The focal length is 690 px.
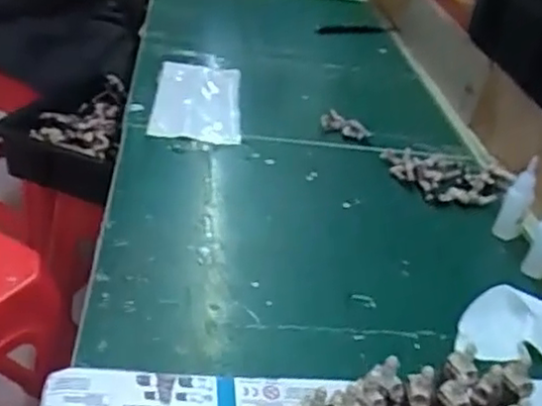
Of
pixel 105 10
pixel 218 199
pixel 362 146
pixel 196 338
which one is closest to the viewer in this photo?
pixel 196 338

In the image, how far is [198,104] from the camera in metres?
0.79

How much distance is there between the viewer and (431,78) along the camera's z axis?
3.162ft

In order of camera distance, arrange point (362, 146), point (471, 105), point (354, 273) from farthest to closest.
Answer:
point (471, 105) → point (362, 146) → point (354, 273)

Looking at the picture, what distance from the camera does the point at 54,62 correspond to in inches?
54.11

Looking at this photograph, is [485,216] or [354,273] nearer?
[354,273]

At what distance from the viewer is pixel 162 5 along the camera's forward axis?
106.0 cm

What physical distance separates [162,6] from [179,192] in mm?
524

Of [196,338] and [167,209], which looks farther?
[167,209]

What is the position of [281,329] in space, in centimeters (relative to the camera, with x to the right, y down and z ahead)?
(0.8, 9.2, 50.5)

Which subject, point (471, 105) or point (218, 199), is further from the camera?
point (471, 105)

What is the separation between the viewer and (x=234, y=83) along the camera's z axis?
865 millimetres

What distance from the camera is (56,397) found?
41.5cm

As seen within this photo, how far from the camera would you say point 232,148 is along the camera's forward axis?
71.8cm

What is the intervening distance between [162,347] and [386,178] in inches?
13.19

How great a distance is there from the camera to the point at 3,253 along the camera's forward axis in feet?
3.05

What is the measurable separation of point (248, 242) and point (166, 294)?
0.10m

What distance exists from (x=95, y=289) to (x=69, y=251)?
660 mm

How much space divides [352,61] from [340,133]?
22.8cm

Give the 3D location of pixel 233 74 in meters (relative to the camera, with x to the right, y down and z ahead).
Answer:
(-0.048, -0.164, 0.881)

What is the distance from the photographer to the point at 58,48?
4.390ft

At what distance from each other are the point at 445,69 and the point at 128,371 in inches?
25.44

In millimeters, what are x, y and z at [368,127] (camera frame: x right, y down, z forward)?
(111, -87, 791)
